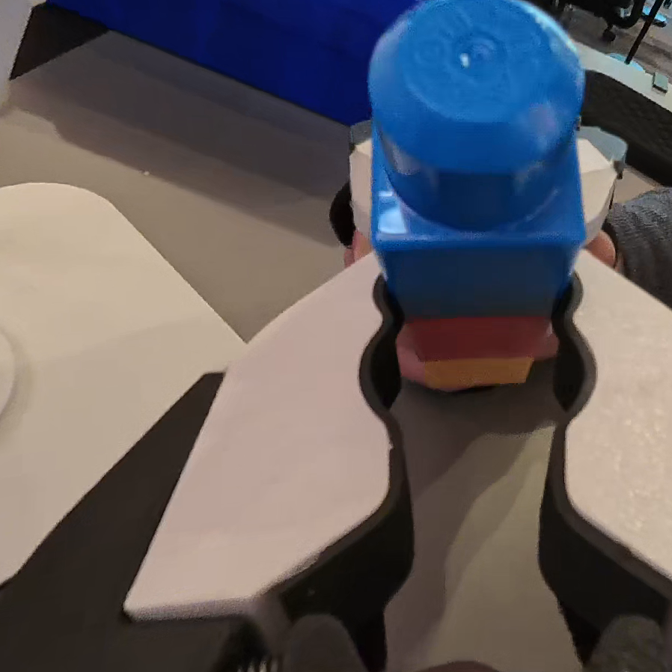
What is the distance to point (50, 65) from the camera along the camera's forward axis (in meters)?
0.396

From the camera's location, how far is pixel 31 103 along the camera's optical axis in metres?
0.369

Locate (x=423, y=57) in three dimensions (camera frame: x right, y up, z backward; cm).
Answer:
(1.1, 3.3, -7.0)

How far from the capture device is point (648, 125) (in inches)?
19.69

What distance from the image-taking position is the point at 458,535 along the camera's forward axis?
24.1 centimetres

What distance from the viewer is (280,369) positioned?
98 mm

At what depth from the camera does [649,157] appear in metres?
0.469

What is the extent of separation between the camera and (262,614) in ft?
0.218

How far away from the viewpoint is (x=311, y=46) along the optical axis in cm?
38.5

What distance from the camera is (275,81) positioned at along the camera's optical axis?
0.417 metres

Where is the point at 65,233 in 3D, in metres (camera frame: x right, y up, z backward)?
(-0.114, 0.048, -0.308)
